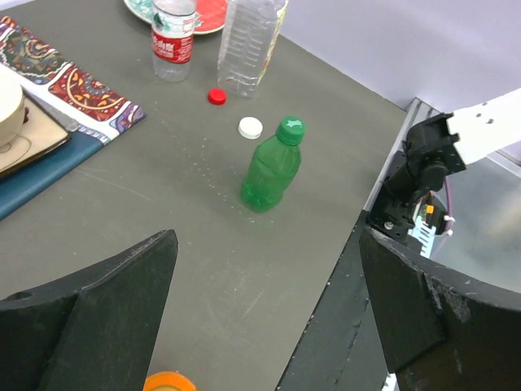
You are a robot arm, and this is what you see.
Which direction in the image should the white cap at column 250, row 126 move to be in line with the gripper? Say right or left. Answer: right
Answer farther or closer: relative to the camera, which way must the white cap at column 250, row 126 move to reach the green cap at column 291, row 128? Answer: closer
Which side should the green cap at column 291, row 128 be moved toward, right or left in this photo, to come in line with the gripper? Answer: left
Which side of the frame must the large bottle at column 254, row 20 be shifted toward so it is in line with the gripper? Answer: right
Up or down in the image: which way must the green cap at column 291, row 128 move to reach the large bottle? Answer: up
With respect to the picture, does the large bottle head down or up to reach the white cap at column 250, row 126? Answer: down
